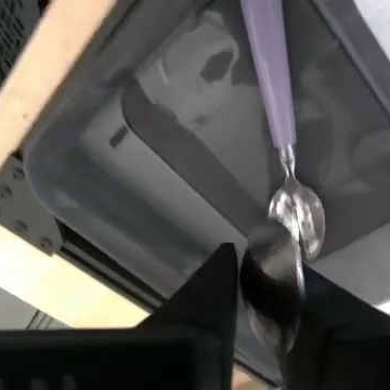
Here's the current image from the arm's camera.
Prompt: How far off is the point at (371, 251) from whoever took this picture (millimetres)?
Response: 258 millimeters

Prompt: How far off is the silver spoon near (298, 210) from whoever took this picture (millimetres)?
Response: 233 millimeters

Prompt: How far off is the black spoon near (273, 277) from whoever took this picture (millimetres)?
Response: 85 millimeters

Prompt: How far off is the point at (130, 188) from whoever took this picture (millimetres)?
Response: 258 millimeters

Prompt: How far off is the point at (305, 281) from whoever took this picture (millimetres)?
Response: 76 millimeters

Prompt: How far off is the point at (65, 234) from whoever took this picture (millimetres)?
Response: 269 millimeters

Prompt: How far away from the viewer does the point at (235, 230) sit (millimetres)?
Response: 262 millimeters

Prompt: From where this photo was taken, how far away is the point at (161, 32) (millimetres)?
Response: 194 millimeters

